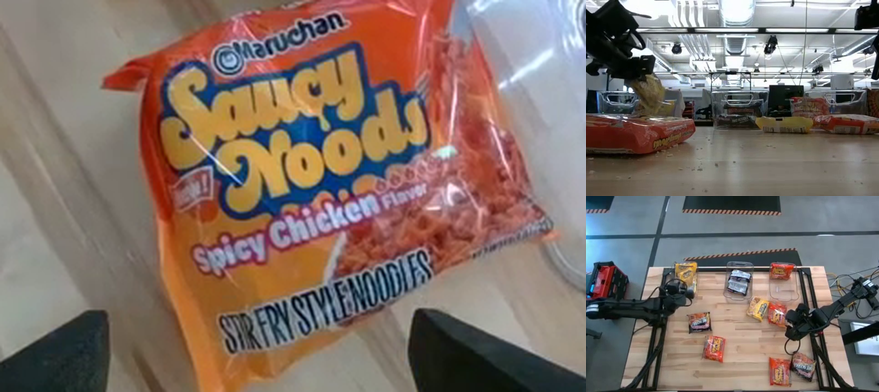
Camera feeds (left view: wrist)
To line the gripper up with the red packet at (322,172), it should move 0.024 m to the right and 0.009 m up.
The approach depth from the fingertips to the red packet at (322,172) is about 0.091 m.
